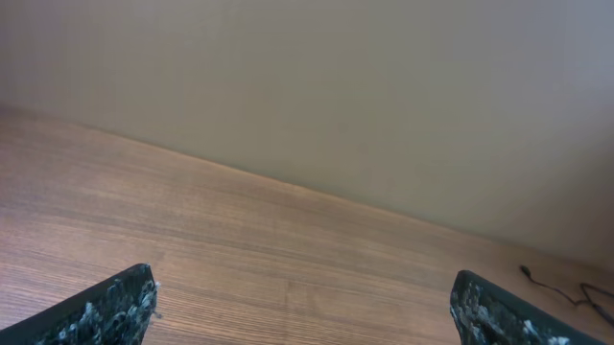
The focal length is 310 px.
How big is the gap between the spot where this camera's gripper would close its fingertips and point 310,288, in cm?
34.9

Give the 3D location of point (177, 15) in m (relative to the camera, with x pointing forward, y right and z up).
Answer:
(0.537, -0.226, 0.274)

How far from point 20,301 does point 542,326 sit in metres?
0.40

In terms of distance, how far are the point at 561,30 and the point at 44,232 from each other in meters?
0.88

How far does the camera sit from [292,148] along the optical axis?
653mm

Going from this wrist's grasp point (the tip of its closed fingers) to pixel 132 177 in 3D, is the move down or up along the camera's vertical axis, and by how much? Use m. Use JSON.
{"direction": "up", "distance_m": 0.026}

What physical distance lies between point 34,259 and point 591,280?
1.09 meters

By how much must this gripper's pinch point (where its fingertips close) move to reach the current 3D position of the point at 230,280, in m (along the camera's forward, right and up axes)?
(0.294, -0.096, -0.101)

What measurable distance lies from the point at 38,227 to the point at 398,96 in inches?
23.62

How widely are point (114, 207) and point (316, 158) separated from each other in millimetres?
379

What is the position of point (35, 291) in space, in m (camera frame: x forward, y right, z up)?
(0.297, -0.263, -0.115)

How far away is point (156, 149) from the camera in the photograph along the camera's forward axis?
61.7cm

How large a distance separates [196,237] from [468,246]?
0.59 meters

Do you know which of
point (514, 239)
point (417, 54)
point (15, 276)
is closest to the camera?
point (15, 276)

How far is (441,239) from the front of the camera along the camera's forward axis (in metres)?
0.69

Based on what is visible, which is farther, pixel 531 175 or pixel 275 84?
pixel 531 175

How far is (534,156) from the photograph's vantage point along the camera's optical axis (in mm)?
690

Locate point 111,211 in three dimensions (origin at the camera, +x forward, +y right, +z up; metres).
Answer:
(0.426, -0.271, -0.053)

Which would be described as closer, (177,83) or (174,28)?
(174,28)

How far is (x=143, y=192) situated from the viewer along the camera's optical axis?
485 millimetres

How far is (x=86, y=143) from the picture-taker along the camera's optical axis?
0.56m

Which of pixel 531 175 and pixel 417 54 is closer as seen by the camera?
pixel 417 54

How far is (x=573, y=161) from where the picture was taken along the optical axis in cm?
69.9

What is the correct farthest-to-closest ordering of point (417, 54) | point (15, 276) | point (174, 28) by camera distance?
point (417, 54), point (174, 28), point (15, 276)

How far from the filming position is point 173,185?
0.53 metres

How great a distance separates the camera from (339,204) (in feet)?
2.19

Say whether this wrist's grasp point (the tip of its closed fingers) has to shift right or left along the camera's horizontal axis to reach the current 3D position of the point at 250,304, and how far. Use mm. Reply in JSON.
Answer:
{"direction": "left", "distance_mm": 66}
